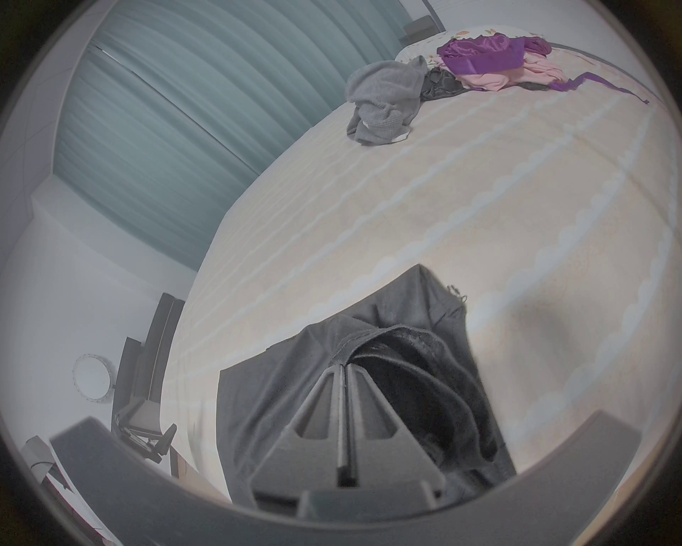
I'd like the distance from the camera to point (487, 180). No need to be exact. Spell it out. Answer: One hundred thirty-six millimetres
what is distance of point (497, 246) to the camera
No need to be exact. Spell it out. Answer: One hundred eleven millimetres
What's the depth to point (201, 228)? No need to be exact. Spell it out. Answer: One thousand six hundred thirty-seven millimetres
distance from point (487, 180) to point (398, 293)? No need to be exact. Spell it out. Answer: One hundred forty-two millimetres
